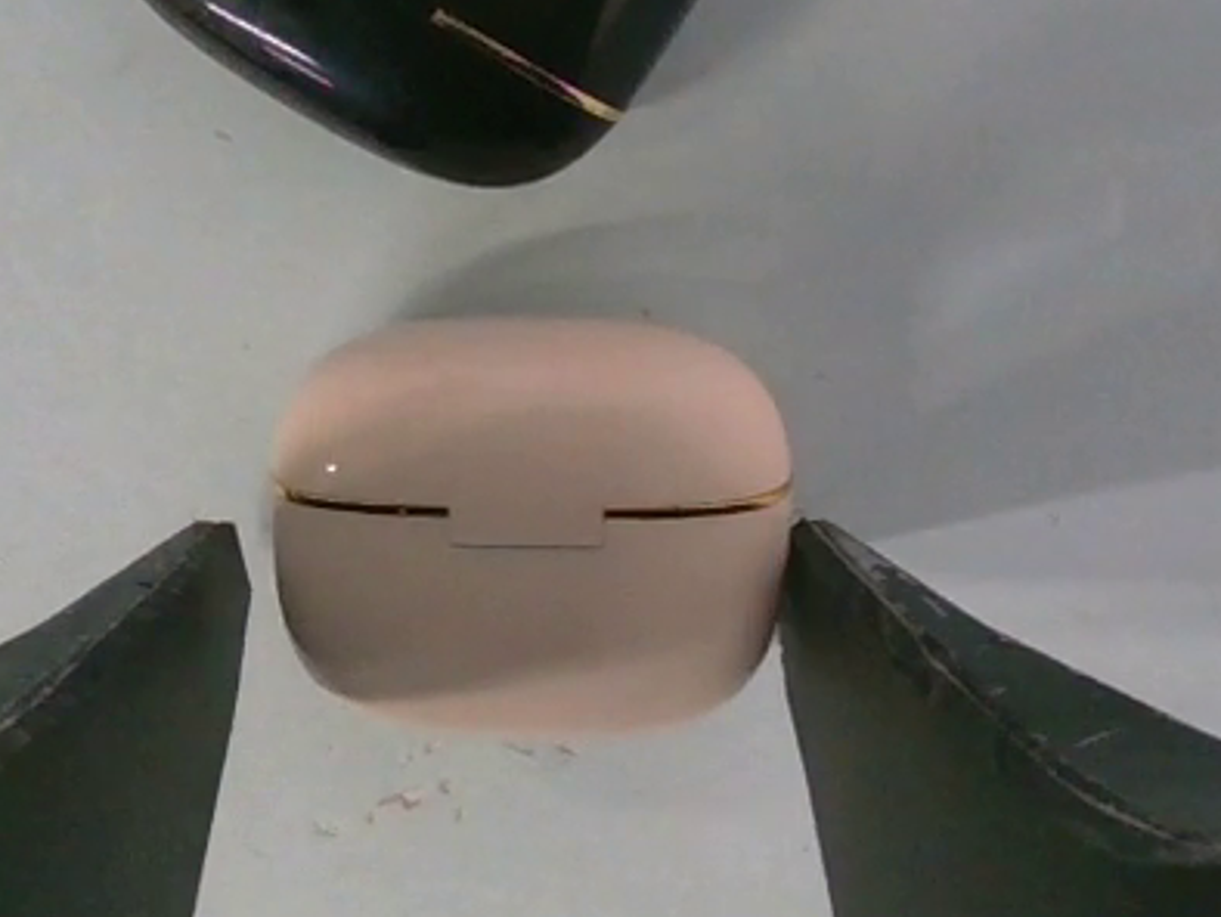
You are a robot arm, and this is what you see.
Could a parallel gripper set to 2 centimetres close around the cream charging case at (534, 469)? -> No
